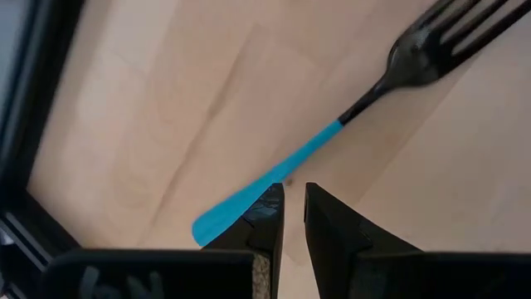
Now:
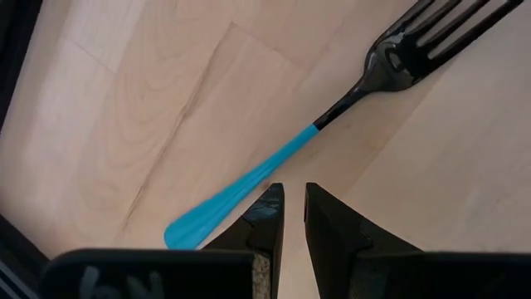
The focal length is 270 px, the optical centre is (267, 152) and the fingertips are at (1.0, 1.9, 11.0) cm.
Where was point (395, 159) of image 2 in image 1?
[418, 153]
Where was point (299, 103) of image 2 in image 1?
[322, 100]
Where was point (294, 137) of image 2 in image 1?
[318, 133]
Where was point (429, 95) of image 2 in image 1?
[453, 90]
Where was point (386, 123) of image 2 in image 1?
[409, 118]
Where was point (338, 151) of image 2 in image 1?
[362, 146]
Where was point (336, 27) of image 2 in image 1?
[358, 26]
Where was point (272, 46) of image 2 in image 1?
[295, 46]
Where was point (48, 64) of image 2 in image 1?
[86, 69]
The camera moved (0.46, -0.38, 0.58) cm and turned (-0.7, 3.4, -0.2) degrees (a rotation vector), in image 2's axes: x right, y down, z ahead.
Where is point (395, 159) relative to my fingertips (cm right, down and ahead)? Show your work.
Same point in image 1: (418, 153)
Lens distortion: small
Corrected for the turn = (418, 153) rotated by (0.7, -3.4, 0.2) degrees = (398, 150)
Shift in y = 150 - 159 = -9 px, too small to triangulate
Depth: about 12.6 cm
Right of the camera = (x - centre x) * depth / focal length = (395 - 267) * 12.6 / 270 = 6.0 cm
Down from the camera = (y - centre y) * depth / focal length = (159 - 152) * 12.6 / 270 = 0.3 cm
From the fingertips = (right, down, depth) - fingertips = (6.0, 0.3, 12.6) - (1.0, 1.9, 11.0) = (5.0, -1.6, 1.6) cm
Between the fingers? no
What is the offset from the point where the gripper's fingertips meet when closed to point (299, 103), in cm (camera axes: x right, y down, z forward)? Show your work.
Same point in image 1: (322, 100)
Lens distortion: small
Corrected for the turn = (322, 100) rotated by (0.7, -3.4, 0.2) degrees = (306, 97)
Shift in x = 306 - 299 = 7 px, too small to triangulate
Depth: about 13.6 cm
Right of the camera = (x - centre x) * depth / focal length = (299 - 267) * 13.6 / 270 = 1.6 cm
Down from the camera = (y - centre y) * depth / focal length = (103 - 152) * 13.6 / 270 = -2.5 cm
From the fingertips = (right, down, depth) - fingertips = (1.6, -2.5, 13.6) - (1.0, 1.9, 11.0) = (0.6, -4.4, 2.6) cm
Between the fingers? no
